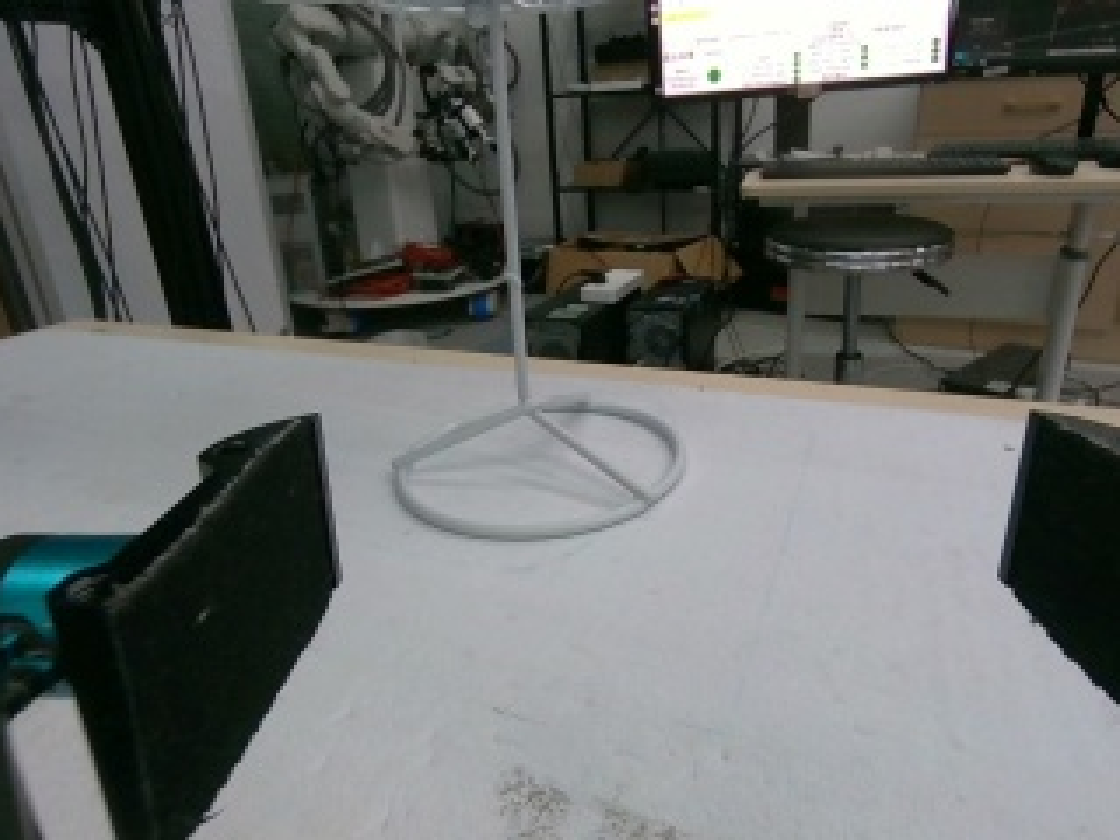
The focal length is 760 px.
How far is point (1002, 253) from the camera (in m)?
2.312
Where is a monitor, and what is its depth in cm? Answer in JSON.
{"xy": [733, 47], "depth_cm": 160.5}
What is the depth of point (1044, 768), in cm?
19.0
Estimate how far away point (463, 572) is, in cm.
28.3
